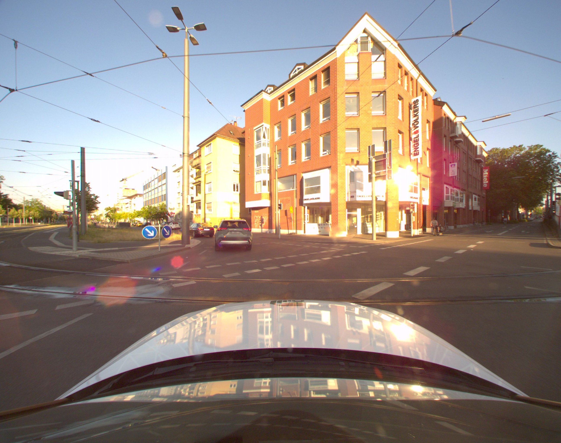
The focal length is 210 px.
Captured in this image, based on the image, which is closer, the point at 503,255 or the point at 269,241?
the point at 503,255

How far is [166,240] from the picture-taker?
644 inches

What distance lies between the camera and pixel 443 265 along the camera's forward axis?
6.88 m

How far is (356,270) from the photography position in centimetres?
625

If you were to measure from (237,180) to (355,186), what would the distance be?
22558 millimetres

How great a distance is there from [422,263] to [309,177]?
15.0m

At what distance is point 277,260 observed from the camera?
26.0 ft

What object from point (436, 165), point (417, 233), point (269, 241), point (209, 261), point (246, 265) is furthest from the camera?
point (436, 165)

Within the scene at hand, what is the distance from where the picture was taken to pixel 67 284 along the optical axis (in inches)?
201

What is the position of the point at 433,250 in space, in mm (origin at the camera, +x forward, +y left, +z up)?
(10163, -7235, -1452)

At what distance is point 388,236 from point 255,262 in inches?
603

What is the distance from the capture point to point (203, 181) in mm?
36748

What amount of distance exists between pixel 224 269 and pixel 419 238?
701 inches

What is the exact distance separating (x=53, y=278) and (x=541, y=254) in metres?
17.1

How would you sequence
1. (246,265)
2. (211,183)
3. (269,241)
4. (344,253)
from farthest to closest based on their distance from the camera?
1. (211,183)
2. (269,241)
3. (344,253)
4. (246,265)

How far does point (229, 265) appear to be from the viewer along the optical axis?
689 cm

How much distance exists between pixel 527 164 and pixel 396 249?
67.6 m

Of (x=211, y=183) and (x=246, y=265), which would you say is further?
(x=211, y=183)

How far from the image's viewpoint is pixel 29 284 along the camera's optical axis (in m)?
5.20

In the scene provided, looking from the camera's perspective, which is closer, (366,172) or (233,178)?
(366,172)

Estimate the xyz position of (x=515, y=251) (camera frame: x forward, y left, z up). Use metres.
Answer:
(9.43, -10.39, -1.40)

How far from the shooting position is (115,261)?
25.3 feet

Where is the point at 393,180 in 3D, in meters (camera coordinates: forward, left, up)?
(18.79, -9.79, 3.51)
